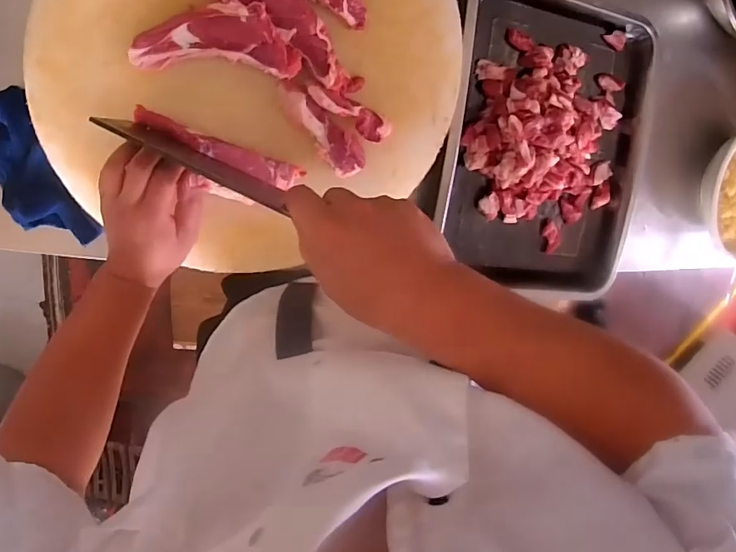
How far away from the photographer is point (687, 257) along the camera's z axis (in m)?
0.760

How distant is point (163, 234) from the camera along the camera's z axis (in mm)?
447

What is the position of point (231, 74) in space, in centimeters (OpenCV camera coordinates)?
(-13.4, -19.8, 46.3)

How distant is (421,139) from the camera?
0.531m

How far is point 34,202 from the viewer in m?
0.497

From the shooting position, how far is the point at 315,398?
1.084 feet

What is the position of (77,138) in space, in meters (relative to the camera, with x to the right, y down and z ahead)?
(-0.300, -0.135, 0.453)

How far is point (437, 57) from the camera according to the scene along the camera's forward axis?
49.9cm

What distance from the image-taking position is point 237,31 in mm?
429

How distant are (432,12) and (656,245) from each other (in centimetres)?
55.1

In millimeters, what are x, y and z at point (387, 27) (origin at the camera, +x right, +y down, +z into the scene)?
(25, -250, 476)

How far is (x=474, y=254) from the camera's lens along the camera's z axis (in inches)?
26.96

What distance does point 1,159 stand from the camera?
0.473 metres
